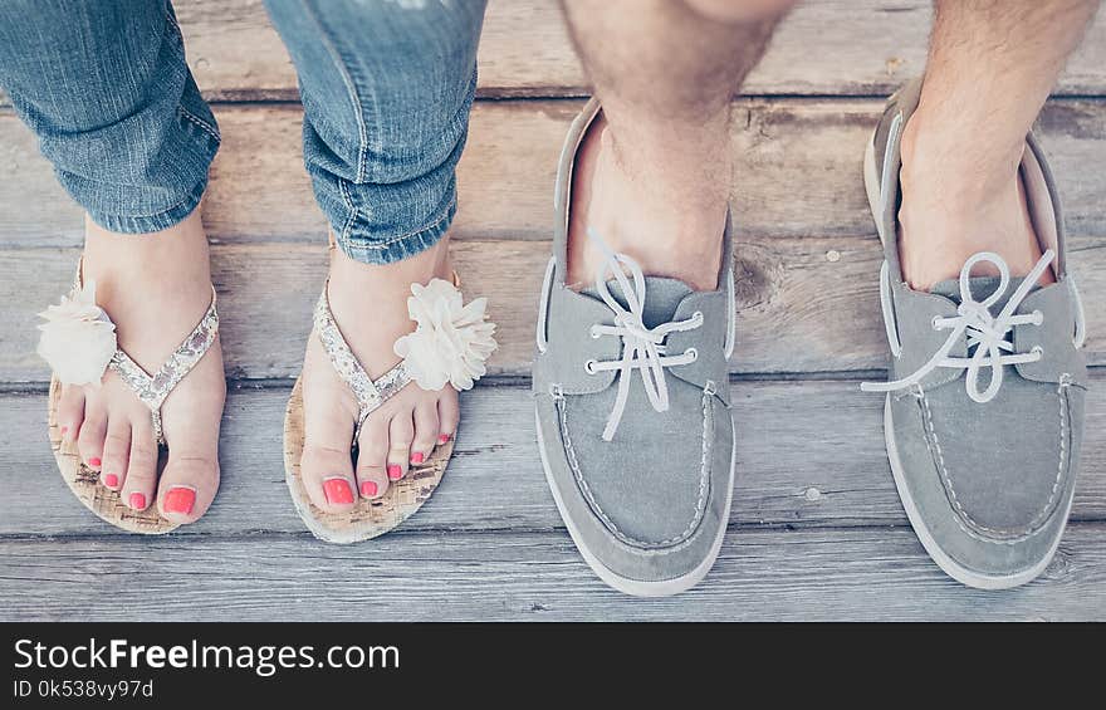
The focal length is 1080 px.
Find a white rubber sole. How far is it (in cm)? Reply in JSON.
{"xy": [899, 474], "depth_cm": 59.1}
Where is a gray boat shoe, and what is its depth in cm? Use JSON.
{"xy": [980, 386], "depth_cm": 56.8}
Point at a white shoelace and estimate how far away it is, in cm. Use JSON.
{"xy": [635, 337], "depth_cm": 54.4}
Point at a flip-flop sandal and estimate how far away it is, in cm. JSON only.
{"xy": [377, 391], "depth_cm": 58.1}
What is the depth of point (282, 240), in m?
0.647
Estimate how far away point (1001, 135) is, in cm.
52.2
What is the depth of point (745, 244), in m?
0.647
